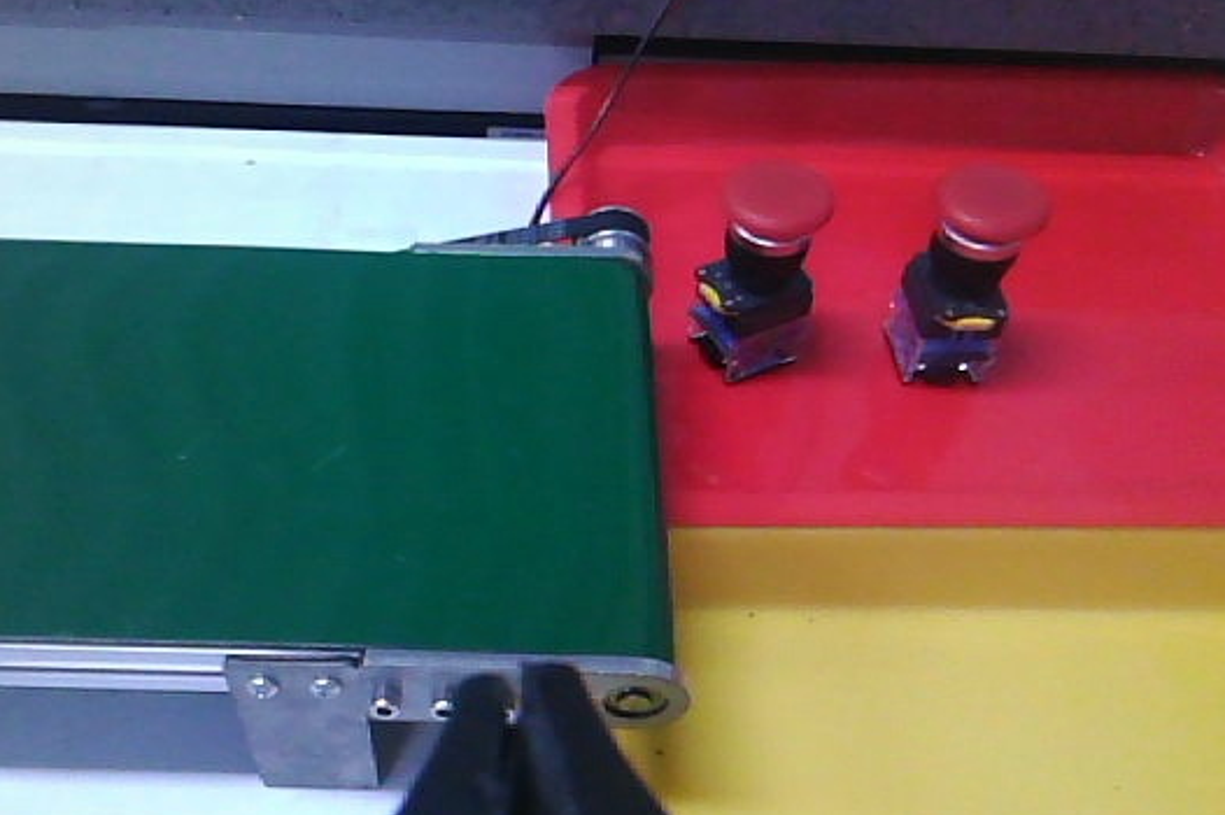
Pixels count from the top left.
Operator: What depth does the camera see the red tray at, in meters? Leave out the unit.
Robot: 0.422
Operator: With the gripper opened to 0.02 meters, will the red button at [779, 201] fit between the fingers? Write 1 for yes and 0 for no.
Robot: 0
